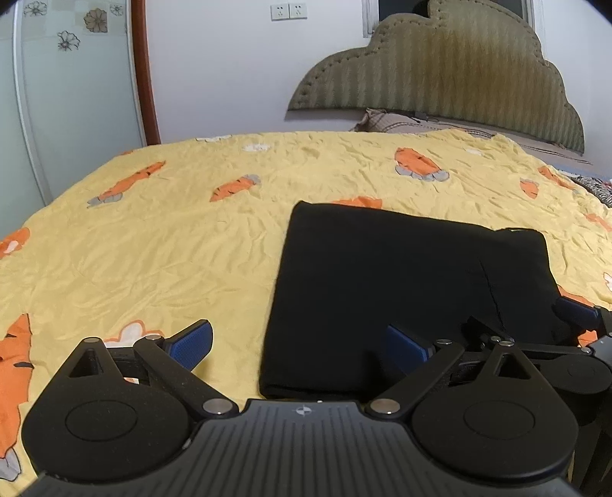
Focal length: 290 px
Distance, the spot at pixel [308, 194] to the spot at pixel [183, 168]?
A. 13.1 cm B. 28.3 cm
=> B
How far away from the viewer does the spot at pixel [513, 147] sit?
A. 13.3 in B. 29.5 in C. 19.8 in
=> B
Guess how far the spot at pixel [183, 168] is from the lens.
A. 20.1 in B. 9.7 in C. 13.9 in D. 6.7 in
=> A
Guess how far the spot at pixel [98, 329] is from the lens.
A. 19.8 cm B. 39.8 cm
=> A
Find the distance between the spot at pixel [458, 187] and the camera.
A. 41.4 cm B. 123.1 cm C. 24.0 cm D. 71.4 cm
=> A
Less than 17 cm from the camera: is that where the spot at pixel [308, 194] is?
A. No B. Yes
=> A
